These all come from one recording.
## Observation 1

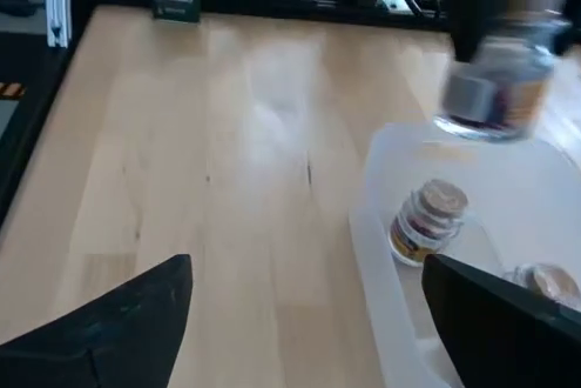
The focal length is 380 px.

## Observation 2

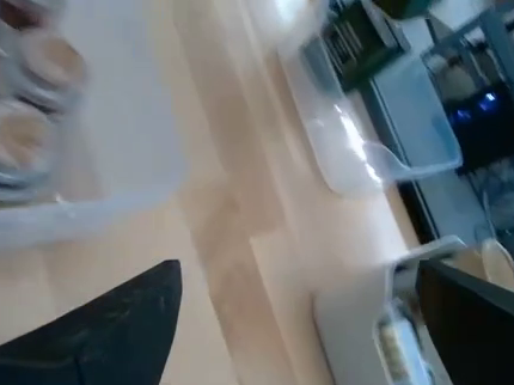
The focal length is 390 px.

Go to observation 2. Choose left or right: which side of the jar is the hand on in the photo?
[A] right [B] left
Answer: A
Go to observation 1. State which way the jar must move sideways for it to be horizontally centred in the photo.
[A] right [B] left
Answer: B
